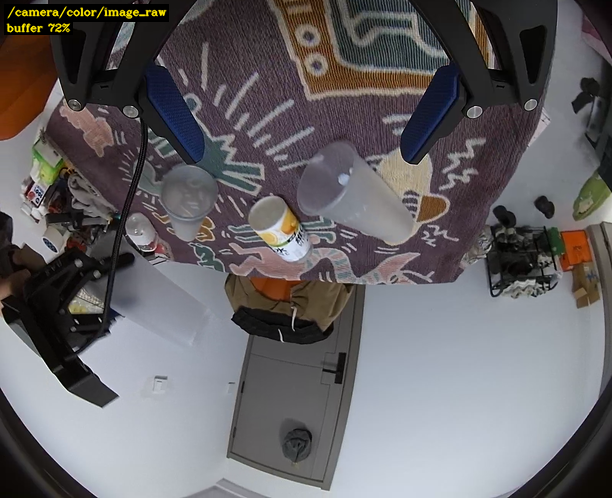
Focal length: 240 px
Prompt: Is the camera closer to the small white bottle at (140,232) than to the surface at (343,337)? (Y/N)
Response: Y.

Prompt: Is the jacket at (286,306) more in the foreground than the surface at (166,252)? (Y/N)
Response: N.

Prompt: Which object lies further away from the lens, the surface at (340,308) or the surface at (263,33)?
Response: The surface at (340,308).

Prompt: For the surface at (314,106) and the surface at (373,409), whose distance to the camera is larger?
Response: The surface at (373,409).

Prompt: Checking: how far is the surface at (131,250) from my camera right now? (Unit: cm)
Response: About 20.1cm.

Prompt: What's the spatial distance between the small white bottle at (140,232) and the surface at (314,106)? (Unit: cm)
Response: About 50.6cm.

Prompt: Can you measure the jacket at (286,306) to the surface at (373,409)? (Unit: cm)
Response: About 102.7cm.

